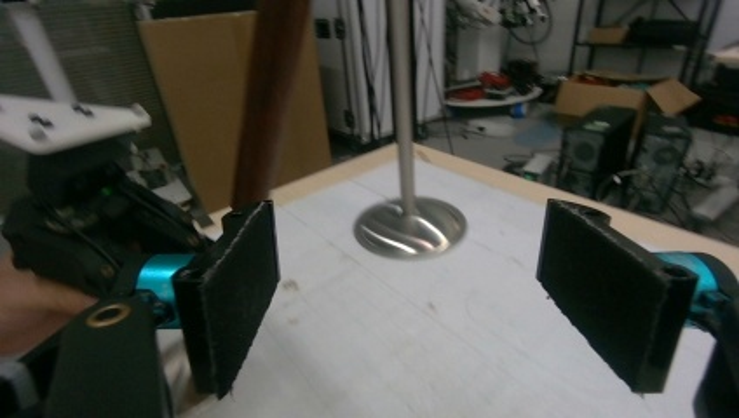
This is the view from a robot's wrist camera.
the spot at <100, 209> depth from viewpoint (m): 0.22
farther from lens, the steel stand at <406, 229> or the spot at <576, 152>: spot at <576, 152>
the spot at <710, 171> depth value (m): 1.70
